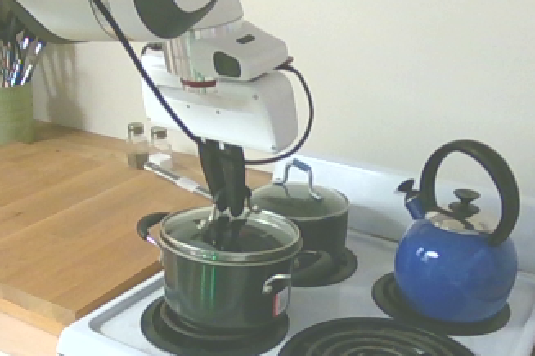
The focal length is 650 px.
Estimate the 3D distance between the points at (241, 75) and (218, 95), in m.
0.063
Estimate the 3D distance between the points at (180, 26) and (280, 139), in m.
0.150
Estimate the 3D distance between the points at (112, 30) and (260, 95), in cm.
14.8
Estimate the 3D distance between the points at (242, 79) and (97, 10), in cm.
14.5
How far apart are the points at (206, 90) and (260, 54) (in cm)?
8.6
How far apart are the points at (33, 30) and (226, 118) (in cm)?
20.1
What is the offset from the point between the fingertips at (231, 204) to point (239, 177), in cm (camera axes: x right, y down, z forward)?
1.0, -2.8, -3.0
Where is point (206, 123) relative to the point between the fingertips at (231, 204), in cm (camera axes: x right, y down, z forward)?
-2.5, -7.9, -7.5
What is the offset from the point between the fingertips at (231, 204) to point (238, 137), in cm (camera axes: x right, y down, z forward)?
0.9, -5.9, -9.6
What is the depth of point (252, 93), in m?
0.618
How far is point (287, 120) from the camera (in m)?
0.640
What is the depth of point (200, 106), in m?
0.688
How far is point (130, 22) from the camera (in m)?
0.531
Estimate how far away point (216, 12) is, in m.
0.608
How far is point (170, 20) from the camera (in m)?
0.533
